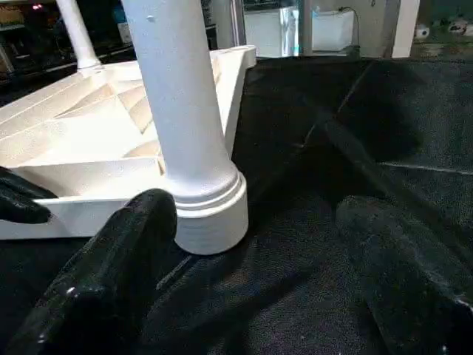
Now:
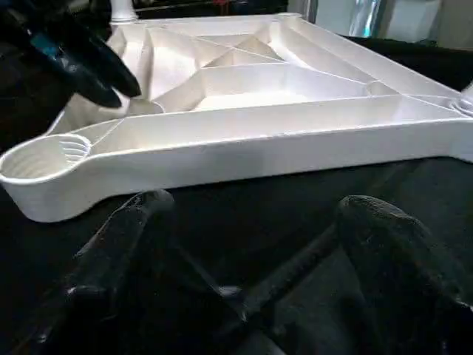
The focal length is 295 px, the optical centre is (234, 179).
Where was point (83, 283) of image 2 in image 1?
on the gripper
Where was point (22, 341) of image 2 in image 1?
on the gripper
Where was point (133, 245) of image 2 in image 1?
on the gripper
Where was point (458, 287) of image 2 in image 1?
on the gripper
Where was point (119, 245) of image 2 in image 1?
on the gripper
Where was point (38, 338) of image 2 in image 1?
on the gripper
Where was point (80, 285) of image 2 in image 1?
on the gripper
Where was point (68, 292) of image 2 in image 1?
on the gripper
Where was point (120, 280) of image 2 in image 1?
on the gripper
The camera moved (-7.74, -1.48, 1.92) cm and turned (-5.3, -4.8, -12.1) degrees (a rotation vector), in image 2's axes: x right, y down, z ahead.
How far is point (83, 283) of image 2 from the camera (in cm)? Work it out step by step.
Same point in image 1: it moves with the camera, so can't triangulate
Estimated depth ≈ 5.8 cm
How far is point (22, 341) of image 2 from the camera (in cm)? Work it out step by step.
Same point in image 1: it moves with the camera, so can't triangulate
Estimated depth ≈ 5.0 cm
